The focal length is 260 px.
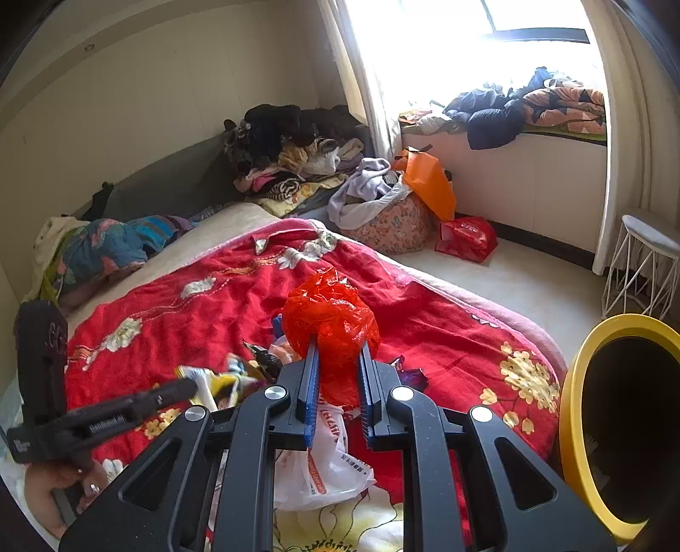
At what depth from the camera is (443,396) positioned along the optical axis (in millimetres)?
208

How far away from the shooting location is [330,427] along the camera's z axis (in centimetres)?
17.1

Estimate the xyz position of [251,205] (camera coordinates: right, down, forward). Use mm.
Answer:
(-523, -442, 1472)

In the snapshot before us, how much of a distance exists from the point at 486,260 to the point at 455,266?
190 mm

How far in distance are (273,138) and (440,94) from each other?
4.383 ft

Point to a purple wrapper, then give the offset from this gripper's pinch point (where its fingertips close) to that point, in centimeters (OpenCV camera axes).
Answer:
[410, 374], offset (5.6, 3.9, 6.1)

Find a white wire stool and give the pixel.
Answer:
(646,272)

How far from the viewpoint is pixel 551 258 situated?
107.0cm

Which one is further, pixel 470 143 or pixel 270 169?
pixel 270 169

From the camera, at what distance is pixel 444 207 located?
1.40 meters

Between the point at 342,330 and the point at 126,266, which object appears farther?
the point at 126,266

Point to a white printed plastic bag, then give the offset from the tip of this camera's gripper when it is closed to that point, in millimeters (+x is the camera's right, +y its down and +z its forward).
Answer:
(327, 471), offset (-9, 98, 16)

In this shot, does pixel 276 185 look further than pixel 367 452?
Yes

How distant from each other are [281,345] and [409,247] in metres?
1.35

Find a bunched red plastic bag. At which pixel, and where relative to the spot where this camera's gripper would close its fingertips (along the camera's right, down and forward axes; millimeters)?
(330, 319), offset (-5, -19, -14)

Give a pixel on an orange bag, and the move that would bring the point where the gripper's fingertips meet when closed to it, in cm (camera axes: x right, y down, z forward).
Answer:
(429, 183), offset (50.7, -56.9, 119.2)

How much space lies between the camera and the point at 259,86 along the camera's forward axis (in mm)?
1900

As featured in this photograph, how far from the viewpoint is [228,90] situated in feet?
5.83

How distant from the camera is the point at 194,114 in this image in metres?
1.72

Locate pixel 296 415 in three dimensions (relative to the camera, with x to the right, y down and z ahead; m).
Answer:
(-0.013, 0.042, 0.073)

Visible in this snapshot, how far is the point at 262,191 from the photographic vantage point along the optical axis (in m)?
1.66

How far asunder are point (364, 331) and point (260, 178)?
1.73 m
